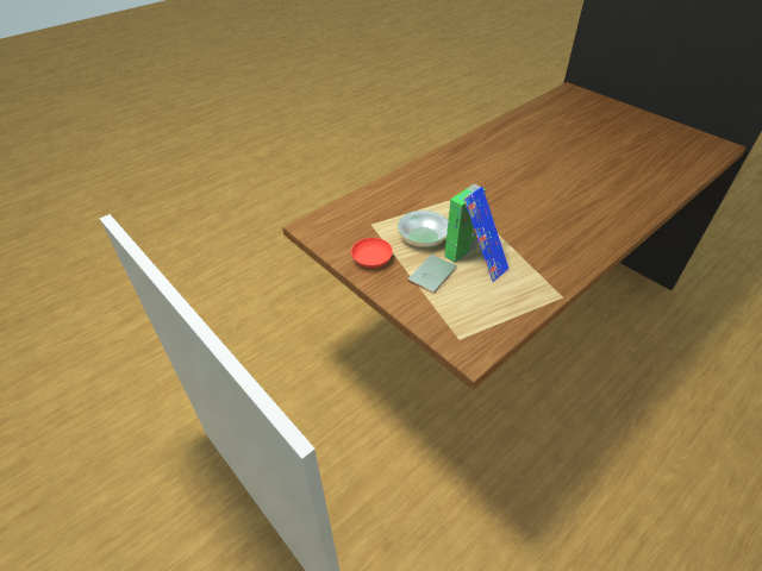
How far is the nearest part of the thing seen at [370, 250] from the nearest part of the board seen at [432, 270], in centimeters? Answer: 7 cm
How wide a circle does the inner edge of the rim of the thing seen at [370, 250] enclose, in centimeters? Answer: 9 cm
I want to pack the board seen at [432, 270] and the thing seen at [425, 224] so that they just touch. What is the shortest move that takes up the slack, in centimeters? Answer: 2 cm
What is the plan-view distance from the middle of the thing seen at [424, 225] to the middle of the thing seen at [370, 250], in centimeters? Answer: 15 cm
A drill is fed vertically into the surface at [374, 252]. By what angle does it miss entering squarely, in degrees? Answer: 1°
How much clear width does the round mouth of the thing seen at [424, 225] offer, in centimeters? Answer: 12 cm
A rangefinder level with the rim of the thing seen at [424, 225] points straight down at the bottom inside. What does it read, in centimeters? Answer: 3 cm
